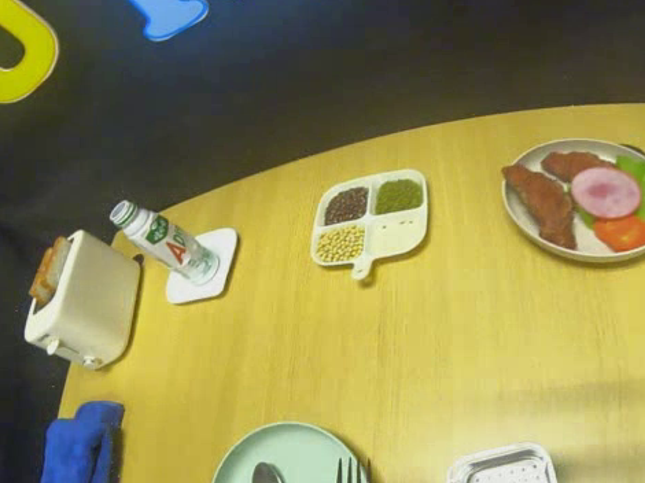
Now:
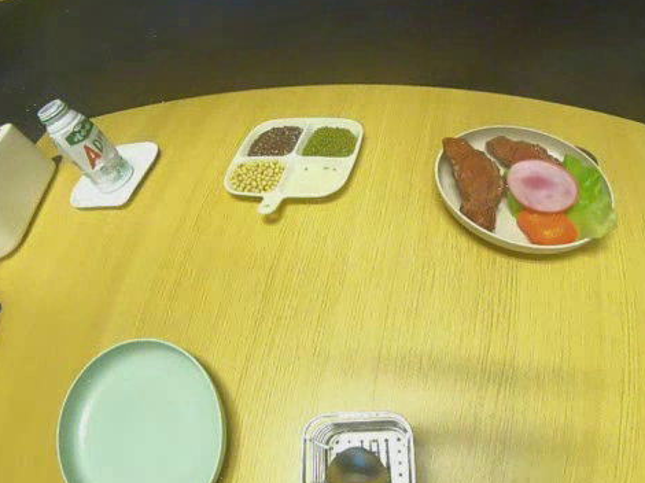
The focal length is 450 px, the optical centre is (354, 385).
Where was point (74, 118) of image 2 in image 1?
[148, 217]
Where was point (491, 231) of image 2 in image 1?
[574, 248]
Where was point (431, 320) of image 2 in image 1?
[544, 348]
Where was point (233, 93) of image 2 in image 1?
[291, 165]
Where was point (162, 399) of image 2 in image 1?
[304, 474]
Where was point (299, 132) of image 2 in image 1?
[366, 192]
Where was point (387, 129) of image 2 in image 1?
[446, 170]
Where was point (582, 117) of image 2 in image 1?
[616, 113]
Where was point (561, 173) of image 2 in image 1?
[619, 175]
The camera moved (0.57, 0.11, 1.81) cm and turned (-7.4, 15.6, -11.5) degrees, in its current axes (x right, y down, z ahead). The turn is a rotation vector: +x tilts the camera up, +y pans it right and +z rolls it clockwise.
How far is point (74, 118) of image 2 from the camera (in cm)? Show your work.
In image 1: (148, 217)
Lens distortion: too large to triangulate
Depth ≈ 39.5 cm
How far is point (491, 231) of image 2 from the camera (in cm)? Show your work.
In image 1: (574, 248)
Lens distortion: too large to triangulate
Depth ≈ 42.1 cm
